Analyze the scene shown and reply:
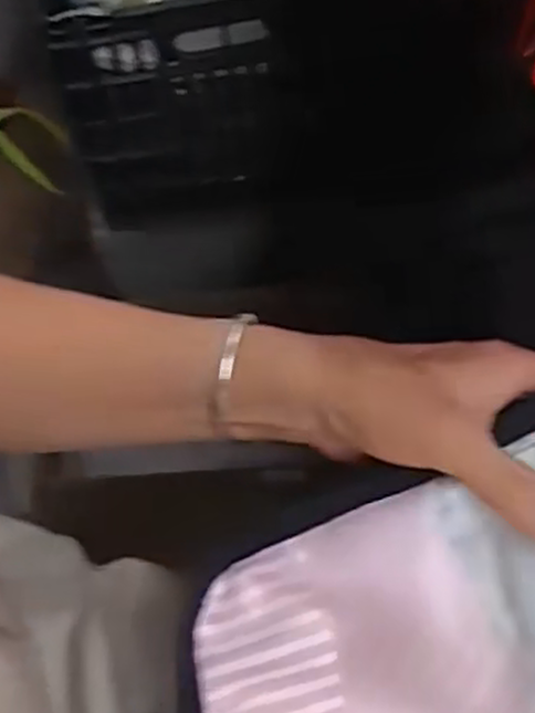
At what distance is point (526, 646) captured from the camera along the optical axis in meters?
0.329

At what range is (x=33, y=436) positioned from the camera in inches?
15.18

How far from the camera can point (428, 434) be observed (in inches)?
12.69

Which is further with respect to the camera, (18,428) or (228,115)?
(228,115)

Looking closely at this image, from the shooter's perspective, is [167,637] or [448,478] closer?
[448,478]

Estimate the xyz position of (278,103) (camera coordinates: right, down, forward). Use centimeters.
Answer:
(1.1, -25.3, 82.6)

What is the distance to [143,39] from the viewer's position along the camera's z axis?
2.426 ft

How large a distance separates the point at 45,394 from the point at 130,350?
0.041m

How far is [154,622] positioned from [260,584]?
153 millimetres

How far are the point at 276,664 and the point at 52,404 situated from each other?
5.59 inches

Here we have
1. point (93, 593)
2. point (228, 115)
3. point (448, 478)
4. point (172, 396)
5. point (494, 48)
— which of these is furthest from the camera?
point (228, 115)

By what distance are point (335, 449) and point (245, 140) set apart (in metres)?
0.568

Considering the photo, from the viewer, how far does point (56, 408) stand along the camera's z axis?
372 millimetres

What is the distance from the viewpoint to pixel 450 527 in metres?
0.329

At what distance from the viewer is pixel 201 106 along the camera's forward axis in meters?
0.820

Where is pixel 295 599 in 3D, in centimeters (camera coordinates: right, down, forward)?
(1.2, 9.6, 34.4)

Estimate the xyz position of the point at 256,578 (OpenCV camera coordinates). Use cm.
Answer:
(-0.4, 8.8, 34.6)

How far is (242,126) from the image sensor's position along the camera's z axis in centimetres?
84.2

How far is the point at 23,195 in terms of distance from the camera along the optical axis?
1.293m

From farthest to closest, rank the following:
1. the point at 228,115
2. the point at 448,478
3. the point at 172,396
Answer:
the point at 228,115 > the point at 172,396 > the point at 448,478

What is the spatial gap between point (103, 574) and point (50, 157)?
0.936 meters

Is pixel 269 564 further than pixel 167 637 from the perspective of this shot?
No

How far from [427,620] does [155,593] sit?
0.198 m
